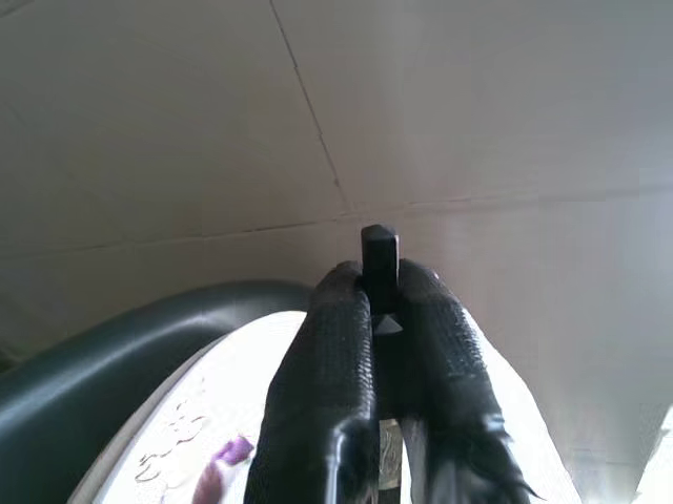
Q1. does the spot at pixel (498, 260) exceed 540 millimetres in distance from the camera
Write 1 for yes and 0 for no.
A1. 0

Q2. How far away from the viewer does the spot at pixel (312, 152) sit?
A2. 306 millimetres

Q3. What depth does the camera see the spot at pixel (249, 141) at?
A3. 313 millimetres

